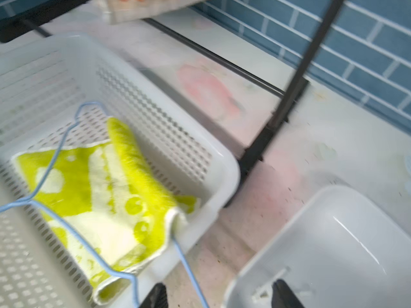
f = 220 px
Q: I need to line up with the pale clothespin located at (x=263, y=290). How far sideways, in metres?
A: 0.061 metres right
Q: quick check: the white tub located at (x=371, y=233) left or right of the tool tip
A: right
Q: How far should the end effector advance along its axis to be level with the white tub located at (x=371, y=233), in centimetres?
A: 16.7 centimetres
